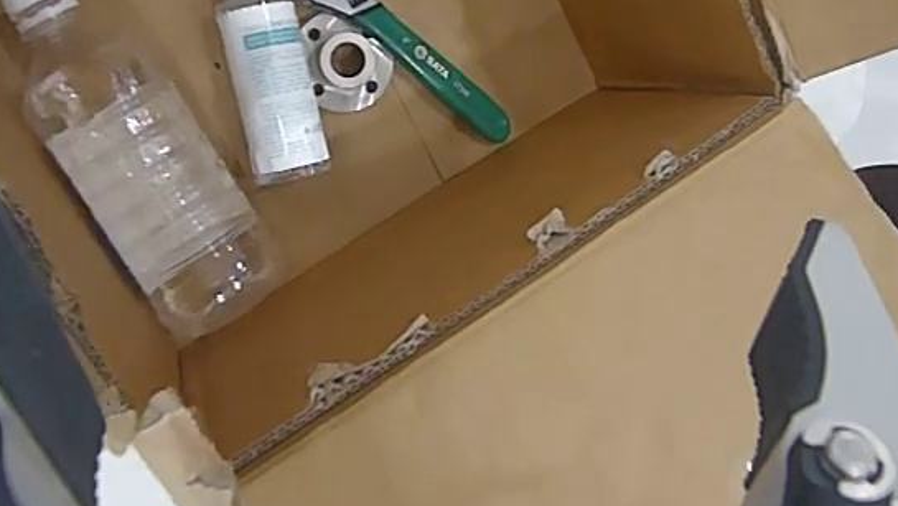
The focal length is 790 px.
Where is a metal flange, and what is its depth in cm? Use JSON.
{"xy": [341, 55], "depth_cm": 41.7}
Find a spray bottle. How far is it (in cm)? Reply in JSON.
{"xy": [264, 63], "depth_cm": 37.9}
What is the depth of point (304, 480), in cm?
27.4
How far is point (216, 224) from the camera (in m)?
0.382
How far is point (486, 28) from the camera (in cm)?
44.9
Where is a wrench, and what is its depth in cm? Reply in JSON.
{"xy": [417, 63], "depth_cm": 42.0}
